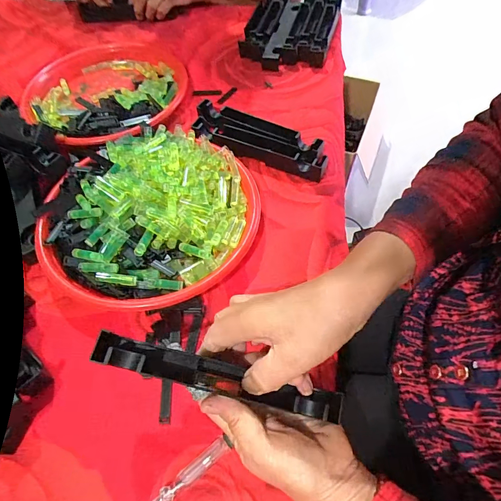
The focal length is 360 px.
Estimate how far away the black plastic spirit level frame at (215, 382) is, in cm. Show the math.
Edge pixels: (94, 345), (340, 405)
True span ≈ 20.3 cm
Span in pixels = √((340 − 94)² + (405 − 345)²) = 253 px
Distance = focal length × true span / span in pixels = 360 × 20.3 / 253 = 28.9 cm
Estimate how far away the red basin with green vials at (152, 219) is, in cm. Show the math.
Edge pixels: (38, 219), (260, 217)
True span ≈ 25.9 cm
Span in pixels = √((260 − 38)² + (219 − 217)²) = 222 px
Distance = focal length × true span / span in pixels = 360 × 25.9 / 222 = 42.0 cm
